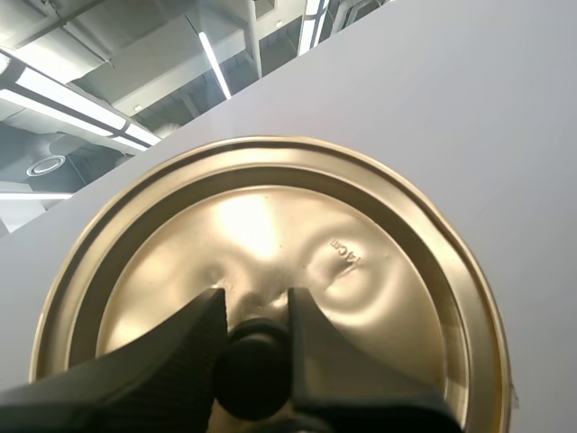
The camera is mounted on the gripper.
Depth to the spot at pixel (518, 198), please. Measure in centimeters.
31.0 cm.
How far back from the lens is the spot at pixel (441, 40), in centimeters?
36.7 cm.
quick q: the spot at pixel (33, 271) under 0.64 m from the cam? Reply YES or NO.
YES.
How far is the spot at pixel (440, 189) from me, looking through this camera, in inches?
12.6 in.
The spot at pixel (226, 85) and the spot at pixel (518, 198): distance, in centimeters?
265.9 cm.
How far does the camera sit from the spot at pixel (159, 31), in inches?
80.3 in.
